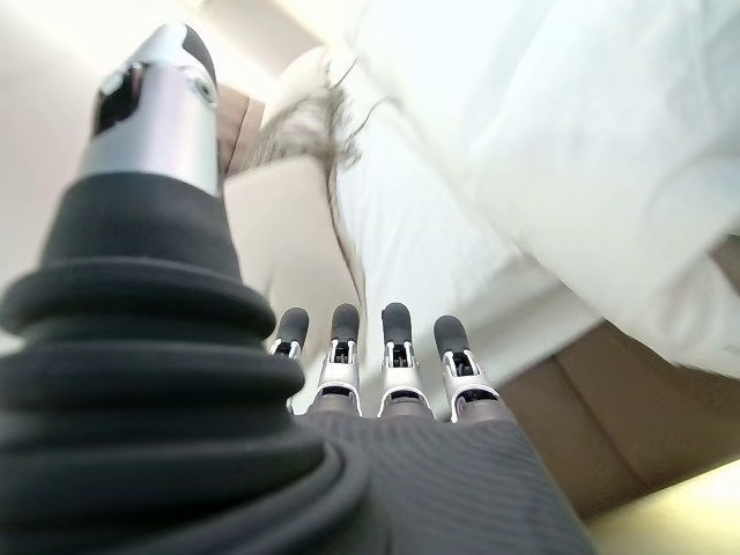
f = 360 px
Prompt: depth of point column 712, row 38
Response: 21.5 centimeters, roughly.

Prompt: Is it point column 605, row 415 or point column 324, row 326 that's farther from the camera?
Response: Point column 324, row 326 is deeper.

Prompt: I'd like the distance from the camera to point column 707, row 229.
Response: Point column 707, row 229 sits about 23.3 centimeters away.

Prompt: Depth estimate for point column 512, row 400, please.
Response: Its depth is about 49.2 centimeters.

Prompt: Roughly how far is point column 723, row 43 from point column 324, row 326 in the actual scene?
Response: Approximately 50.7 centimeters.

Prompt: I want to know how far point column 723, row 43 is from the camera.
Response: Approximately 21.2 centimeters.

